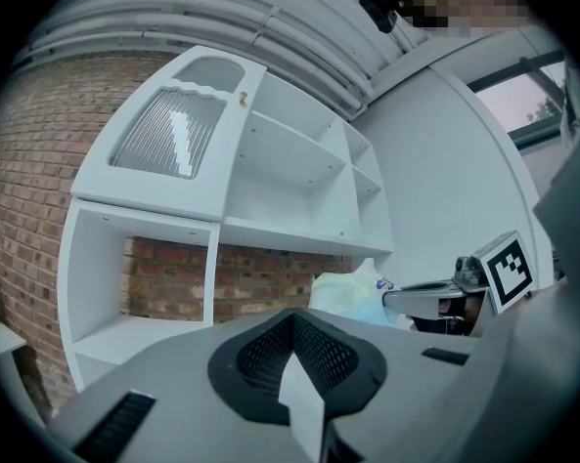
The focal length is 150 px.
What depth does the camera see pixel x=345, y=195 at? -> 20.0 inches
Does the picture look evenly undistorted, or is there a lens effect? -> Strong fisheye distortion with dark corners
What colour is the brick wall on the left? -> Reddish brown
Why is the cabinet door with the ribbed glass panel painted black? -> The cabinet door isn't black; it is white.
